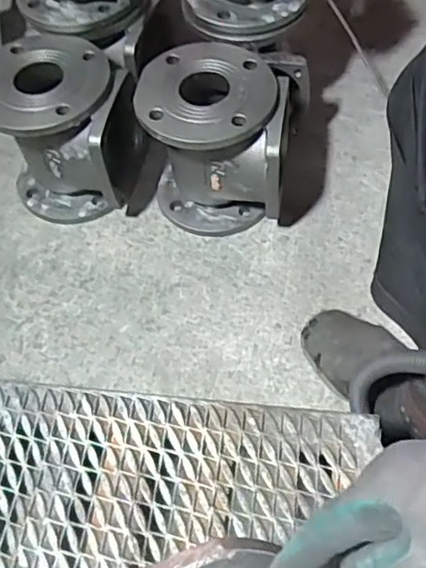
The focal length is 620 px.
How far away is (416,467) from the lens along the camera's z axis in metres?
0.310

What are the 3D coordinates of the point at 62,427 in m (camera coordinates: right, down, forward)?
(-0.132, 0.126, 0.565)

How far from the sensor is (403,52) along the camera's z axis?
985 mm

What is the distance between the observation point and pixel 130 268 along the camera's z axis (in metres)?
0.865

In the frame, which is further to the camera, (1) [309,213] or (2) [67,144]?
(1) [309,213]

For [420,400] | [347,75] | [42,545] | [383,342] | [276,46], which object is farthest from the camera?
[347,75]

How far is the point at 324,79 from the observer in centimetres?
98.5

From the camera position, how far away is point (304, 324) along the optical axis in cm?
80.1

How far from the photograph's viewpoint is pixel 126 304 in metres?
0.840

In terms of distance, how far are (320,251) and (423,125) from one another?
45.4 cm

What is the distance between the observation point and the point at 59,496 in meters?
0.538

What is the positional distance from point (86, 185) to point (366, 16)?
54.2cm

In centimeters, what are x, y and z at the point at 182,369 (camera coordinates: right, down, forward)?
(-3.8, 10.7, 78.7)

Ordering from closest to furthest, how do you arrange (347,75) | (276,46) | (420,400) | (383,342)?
(420,400), (383,342), (276,46), (347,75)

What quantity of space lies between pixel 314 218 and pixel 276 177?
134 mm

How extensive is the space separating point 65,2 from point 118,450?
23.29 inches

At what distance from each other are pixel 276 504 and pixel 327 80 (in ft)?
2.322

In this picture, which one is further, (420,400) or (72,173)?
(72,173)

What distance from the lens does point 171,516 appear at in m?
0.521

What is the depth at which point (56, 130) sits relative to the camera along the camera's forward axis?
2.512 feet

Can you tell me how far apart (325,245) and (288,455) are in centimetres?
39.1

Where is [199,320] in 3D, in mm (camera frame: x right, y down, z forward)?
(-17, 47, 817)
